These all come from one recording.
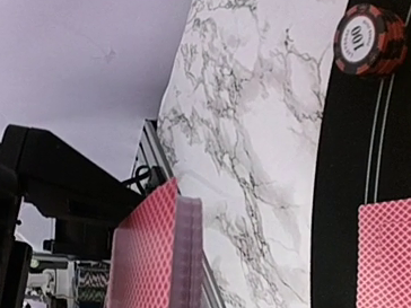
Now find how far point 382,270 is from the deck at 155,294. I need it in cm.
roughly 12.9 cm

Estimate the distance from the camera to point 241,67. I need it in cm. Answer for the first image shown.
That's 35.3 cm.

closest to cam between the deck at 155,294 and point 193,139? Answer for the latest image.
The deck at 155,294, I think.

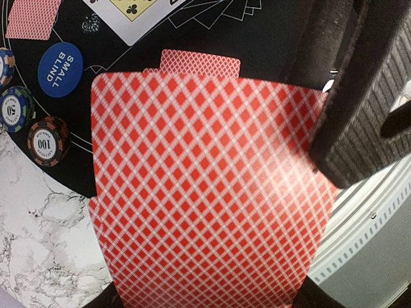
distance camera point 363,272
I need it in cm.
Depth: 27.8 cm.

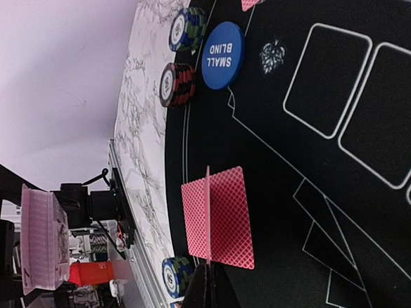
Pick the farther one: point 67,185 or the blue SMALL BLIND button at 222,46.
Point 67,185 lies farther out.

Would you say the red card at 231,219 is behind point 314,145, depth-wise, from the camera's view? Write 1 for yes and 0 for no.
1

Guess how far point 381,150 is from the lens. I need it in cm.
7.2 cm from the camera.

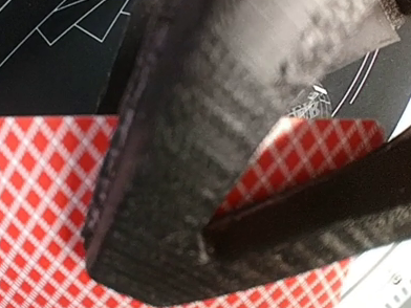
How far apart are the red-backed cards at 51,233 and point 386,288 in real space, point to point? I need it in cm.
Somewhere around 31.8 cm.

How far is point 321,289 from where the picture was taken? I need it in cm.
The depth is 5.8 cm.

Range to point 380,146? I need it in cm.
Looks like 4.7 cm.

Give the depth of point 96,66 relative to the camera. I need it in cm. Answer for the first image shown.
It's roughly 58.0 cm from the lens.

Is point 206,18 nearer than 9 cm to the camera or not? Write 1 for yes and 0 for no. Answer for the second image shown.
0

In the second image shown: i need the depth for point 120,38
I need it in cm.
Approximately 14.6 cm.

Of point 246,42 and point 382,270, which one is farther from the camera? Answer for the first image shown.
point 246,42

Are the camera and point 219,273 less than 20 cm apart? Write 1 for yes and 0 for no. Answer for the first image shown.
0

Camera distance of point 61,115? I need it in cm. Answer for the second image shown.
I'd say 15.7 cm.

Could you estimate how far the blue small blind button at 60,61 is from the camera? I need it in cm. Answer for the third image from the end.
It's about 14.0 cm away.

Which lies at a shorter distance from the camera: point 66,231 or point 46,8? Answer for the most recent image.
Point 66,231 sits closer.

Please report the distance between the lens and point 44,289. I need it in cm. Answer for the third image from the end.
The camera is 22.0 cm from point 44,289.

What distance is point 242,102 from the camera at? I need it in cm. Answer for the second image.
It's roughly 4.2 cm from the lens.

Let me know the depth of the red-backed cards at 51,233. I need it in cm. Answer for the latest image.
Roughly 4.8 cm.

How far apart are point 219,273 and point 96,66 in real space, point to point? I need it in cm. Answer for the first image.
Looks like 38.6 cm.

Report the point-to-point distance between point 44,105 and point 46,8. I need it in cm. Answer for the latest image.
roughly 4.9 cm

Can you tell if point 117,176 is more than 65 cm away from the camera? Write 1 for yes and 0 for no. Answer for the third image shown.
0

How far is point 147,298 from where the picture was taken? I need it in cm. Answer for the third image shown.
35.1 cm from the camera.

